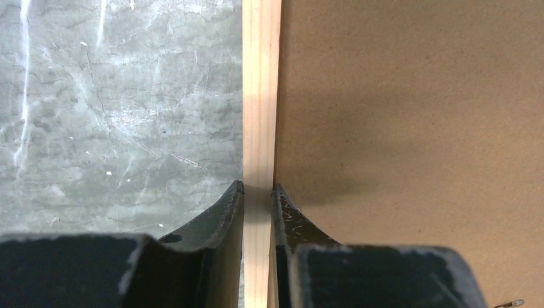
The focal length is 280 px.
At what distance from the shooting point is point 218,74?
0.435 ft

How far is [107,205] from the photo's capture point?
165 mm

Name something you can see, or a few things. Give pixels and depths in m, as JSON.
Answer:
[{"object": "light-wood rail", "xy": [261, 96], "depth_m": 0.126}, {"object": "board", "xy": [410, 96], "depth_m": 0.135}]

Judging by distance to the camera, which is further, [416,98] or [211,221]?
[416,98]

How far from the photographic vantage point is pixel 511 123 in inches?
5.63

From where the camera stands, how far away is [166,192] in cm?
16.3

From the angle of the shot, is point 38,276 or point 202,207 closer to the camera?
point 38,276

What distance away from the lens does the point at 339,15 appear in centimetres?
11.8

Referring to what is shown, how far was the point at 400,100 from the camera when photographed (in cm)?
13.6

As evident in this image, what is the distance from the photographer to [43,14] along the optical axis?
11.8 cm

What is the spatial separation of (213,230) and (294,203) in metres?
0.082

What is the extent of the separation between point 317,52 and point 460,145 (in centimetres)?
9.4

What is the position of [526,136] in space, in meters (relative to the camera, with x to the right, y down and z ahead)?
(0.137, -0.010, 0.147)

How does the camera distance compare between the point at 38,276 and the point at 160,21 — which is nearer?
the point at 38,276

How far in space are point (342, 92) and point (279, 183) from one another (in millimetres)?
57

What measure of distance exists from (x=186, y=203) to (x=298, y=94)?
0.305ft

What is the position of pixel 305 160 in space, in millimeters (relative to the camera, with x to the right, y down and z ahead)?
(18, 3, 148)

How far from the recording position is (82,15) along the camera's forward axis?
119 mm
